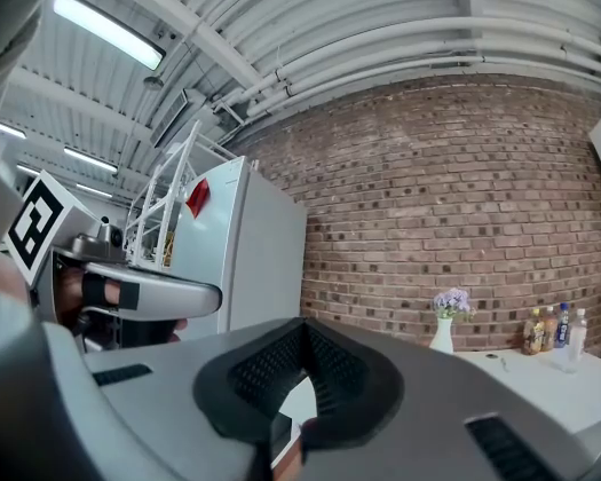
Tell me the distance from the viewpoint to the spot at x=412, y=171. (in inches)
31.9

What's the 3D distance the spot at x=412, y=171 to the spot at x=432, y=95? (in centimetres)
66.2

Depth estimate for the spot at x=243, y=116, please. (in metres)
1.510

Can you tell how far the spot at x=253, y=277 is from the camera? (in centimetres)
66.6

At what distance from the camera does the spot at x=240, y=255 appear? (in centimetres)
61.1

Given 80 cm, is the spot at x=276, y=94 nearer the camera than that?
no

